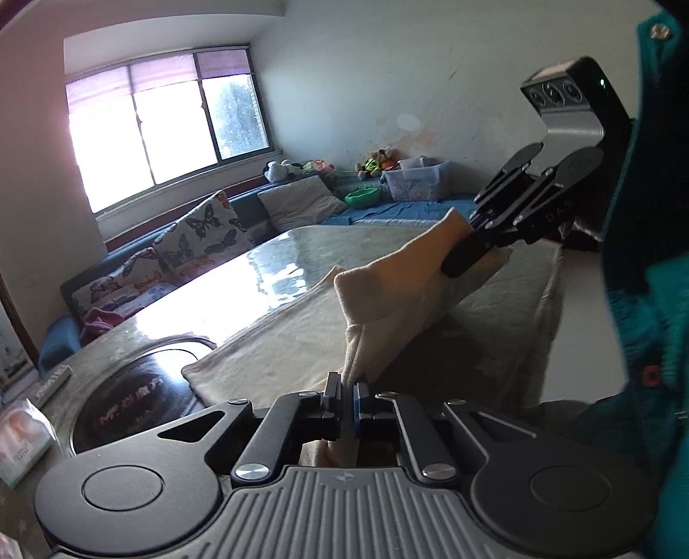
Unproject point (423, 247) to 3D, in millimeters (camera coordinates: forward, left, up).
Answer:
(215, -54, 37)

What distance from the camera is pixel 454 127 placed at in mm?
1886

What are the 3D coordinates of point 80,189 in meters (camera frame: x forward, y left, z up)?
(1.357, 1.613, 0.684)

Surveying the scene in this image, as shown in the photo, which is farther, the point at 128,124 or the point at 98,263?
the point at 128,124

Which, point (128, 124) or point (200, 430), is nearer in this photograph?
point (200, 430)

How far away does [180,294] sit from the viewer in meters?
0.631

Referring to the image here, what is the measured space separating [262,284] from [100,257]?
1.698 m

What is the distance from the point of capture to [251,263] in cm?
68.9

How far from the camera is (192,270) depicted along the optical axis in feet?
5.837

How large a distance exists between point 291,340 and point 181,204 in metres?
2.601

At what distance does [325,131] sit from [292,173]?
1.804 feet

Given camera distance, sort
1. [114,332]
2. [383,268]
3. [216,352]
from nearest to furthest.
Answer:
[383,268], [216,352], [114,332]

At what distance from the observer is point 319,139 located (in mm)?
2657

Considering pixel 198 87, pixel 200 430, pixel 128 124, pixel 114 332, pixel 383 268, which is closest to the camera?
pixel 200 430

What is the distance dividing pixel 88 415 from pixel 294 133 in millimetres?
3063

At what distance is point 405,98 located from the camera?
78.03 inches

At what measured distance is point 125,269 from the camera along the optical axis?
1.518 m

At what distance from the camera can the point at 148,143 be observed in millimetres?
2143

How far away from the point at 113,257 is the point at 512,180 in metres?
2.009

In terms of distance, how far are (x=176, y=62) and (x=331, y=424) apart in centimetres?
331.4

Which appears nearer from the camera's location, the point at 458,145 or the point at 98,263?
the point at 98,263

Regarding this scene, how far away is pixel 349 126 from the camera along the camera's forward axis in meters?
2.405

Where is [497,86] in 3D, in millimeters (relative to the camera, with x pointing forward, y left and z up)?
(1524, -968, 1372)
